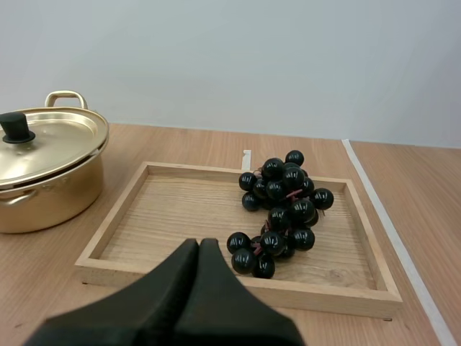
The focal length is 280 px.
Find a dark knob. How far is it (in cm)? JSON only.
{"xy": [13, 122], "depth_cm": 26.9}
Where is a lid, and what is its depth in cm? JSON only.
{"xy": [44, 140], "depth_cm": 28.7}
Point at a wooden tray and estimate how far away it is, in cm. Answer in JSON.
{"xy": [170, 203], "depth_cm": 31.4}
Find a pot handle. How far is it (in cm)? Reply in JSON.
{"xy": [61, 94], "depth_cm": 36.2}
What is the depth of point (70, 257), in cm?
26.0
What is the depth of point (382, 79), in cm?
41.2
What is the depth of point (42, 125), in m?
0.316
